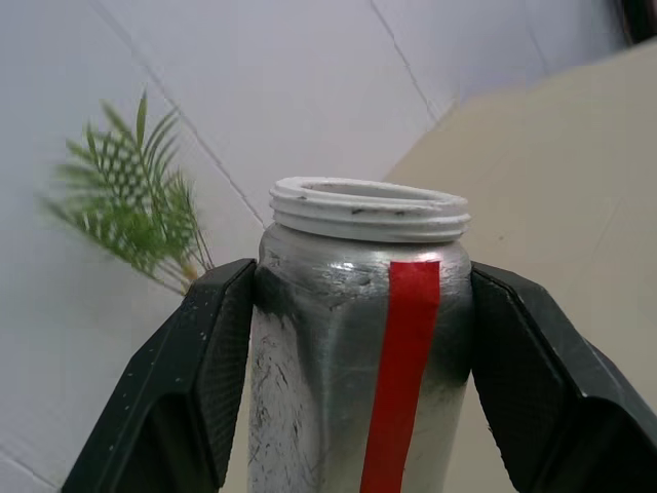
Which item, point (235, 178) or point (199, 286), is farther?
point (235, 178)

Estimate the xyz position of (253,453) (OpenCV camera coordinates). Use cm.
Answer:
(-2.0, 5.4, 10.5)

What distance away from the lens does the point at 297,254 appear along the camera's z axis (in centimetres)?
8.2

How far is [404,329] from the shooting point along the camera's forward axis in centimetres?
7.5

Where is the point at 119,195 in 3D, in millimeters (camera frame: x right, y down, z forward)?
(-208, -52, 399)

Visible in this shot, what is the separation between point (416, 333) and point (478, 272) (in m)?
0.022

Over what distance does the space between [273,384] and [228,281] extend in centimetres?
2.7

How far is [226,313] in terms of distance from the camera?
7.7 cm

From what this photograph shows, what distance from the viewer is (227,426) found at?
0.077 metres

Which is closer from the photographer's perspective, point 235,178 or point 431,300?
point 431,300

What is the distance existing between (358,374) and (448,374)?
20mm

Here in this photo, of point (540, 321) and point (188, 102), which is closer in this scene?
point (540, 321)

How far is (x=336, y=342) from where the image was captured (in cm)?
7.5

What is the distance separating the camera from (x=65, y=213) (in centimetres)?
39.7

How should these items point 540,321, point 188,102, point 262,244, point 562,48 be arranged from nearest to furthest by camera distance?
point 540,321 → point 262,244 → point 188,102 → point 562,48

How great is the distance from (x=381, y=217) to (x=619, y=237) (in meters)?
0.306

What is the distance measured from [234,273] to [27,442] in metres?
0.479

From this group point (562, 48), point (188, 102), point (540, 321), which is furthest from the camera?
point (562, 48)

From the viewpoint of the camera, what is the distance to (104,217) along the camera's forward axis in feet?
1.295

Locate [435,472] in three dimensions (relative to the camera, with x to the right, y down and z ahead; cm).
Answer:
(2.5, 5.1, 9.1)

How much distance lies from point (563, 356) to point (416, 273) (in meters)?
0.027

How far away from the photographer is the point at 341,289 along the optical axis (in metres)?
0.073

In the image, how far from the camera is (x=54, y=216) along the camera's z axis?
39.9cm
